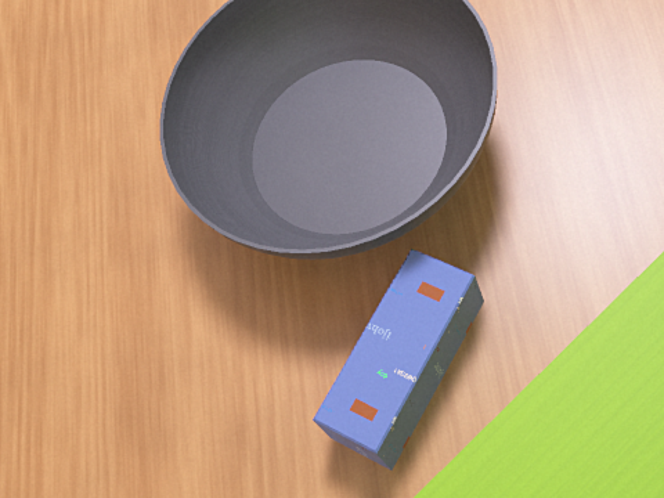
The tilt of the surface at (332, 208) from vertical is 90 deg.
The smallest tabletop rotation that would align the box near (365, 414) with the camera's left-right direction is 59 deg.
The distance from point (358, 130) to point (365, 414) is 0.137 m.
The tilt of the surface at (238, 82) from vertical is 40 deg.
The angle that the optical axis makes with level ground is 60 deg.
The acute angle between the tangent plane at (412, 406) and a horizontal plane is 90 deg.
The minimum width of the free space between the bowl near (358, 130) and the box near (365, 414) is 0.006 m.
